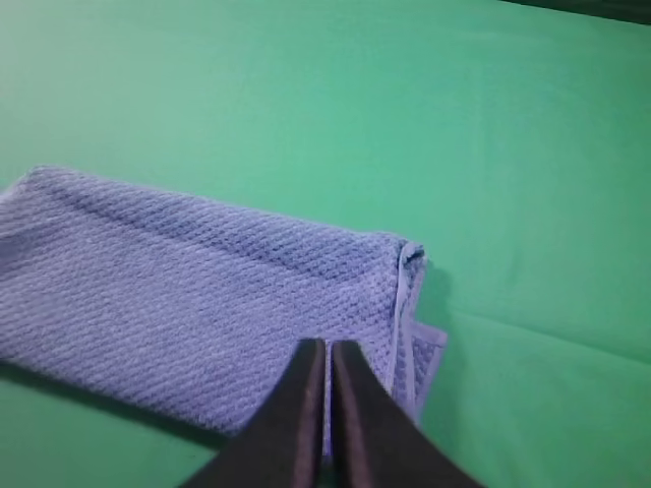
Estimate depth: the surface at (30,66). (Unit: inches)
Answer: roughly 23.8 in
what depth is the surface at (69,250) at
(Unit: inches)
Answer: roughly 18.6 in
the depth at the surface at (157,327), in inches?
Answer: roughly 17.4 in
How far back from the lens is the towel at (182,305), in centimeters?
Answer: roughly 45.1 cm
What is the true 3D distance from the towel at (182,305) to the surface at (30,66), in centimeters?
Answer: roughly 38.1 cm
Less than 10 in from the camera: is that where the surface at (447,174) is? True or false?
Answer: false
